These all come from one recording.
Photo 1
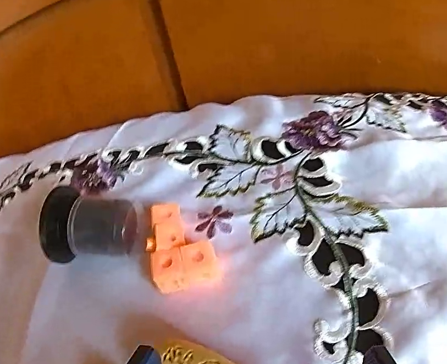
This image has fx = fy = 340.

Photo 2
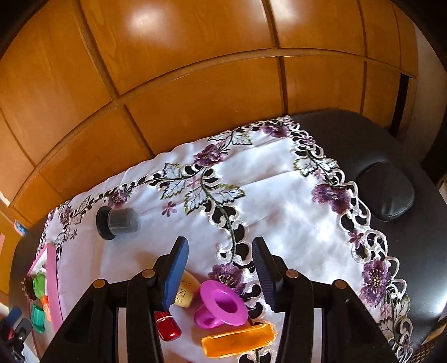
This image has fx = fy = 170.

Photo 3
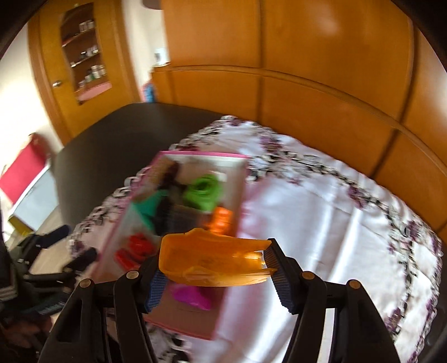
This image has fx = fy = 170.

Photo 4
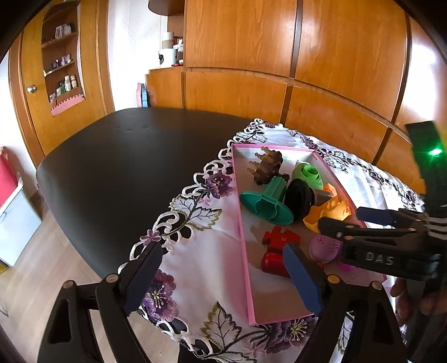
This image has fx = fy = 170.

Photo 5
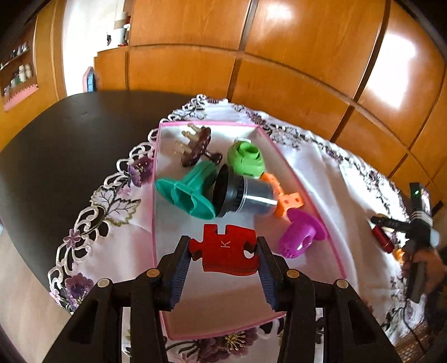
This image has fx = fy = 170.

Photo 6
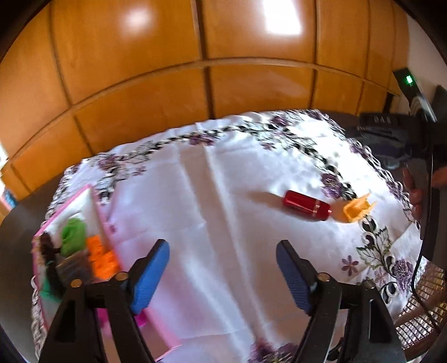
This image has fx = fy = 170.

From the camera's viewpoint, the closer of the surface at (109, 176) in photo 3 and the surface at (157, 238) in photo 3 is the surface at (157, 238) in photo 3.
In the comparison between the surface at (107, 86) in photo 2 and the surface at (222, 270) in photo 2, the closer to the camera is the surface at (222, 270) in photo 2.
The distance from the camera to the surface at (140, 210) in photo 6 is 24.0 centimeters.
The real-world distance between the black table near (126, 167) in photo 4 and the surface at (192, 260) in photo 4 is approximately 25.4 centimeters.
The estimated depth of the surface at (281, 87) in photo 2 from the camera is 36.3 centimeters.
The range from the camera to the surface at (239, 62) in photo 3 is 37.9 centimeters.
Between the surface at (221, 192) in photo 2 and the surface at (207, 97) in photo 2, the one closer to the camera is the surface at (221, 192) in photo 2.
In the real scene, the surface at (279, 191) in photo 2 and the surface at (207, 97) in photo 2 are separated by 27.6 centimeters, point to point.
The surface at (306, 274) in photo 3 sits 7.4 centimeters from the camera.
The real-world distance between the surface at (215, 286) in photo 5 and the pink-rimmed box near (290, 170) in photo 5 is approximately 19.0 centimeters.
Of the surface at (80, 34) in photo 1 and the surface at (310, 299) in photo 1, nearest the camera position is the surface at (310, 299) in photo 1.
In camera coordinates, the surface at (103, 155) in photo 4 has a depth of 36.2 centimeters.
